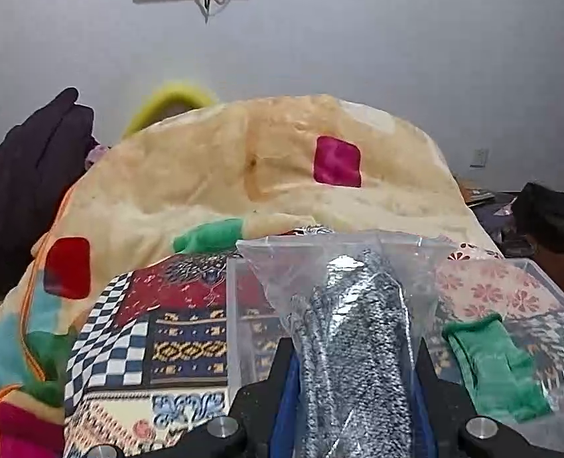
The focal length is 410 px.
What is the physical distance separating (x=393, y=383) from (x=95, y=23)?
1.475 metres

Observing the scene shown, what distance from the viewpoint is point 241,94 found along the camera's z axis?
54.73 inches

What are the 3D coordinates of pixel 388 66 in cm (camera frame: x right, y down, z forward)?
(37.5, -60.9, 139.2)

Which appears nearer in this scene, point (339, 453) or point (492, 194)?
point (339, 453)

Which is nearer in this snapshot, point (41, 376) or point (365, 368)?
point (365, 368)

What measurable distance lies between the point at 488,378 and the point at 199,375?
20.2cm

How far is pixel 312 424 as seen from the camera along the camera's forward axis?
9.6 cm

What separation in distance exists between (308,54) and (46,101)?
3.205 ft

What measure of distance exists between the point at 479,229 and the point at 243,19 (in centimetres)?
105.3

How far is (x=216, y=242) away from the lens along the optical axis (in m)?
0.497

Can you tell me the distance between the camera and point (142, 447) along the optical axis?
0.218 metres

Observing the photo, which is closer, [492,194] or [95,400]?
[95,400]

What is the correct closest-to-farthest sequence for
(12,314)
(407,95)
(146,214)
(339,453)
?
(339,453) → (12,314) → (146,214) → (407,95)

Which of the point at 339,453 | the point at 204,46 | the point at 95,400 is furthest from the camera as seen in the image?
the point at 204,46

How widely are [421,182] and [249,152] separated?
0.306m

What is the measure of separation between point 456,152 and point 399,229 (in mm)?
1238

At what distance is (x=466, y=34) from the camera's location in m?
1.344

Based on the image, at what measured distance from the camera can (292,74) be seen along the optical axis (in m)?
1.376

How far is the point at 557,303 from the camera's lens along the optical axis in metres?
0.255

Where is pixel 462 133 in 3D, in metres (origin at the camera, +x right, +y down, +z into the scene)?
(0.749, -0.414, 1.575)

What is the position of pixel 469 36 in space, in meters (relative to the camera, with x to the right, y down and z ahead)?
(0.699, -0.768, 1.348)

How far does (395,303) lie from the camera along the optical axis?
0.114 meters

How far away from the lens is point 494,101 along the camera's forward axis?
150.8 cm
